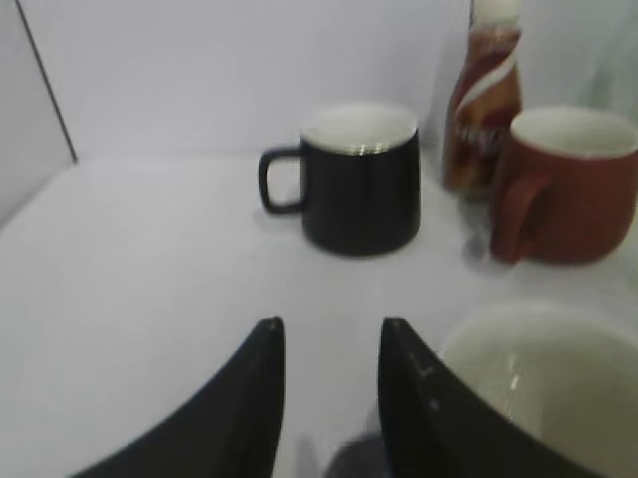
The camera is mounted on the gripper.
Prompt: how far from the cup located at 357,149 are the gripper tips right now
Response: 0.203 m

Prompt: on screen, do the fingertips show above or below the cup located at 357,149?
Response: below

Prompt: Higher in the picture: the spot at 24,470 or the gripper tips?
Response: the gripper tips

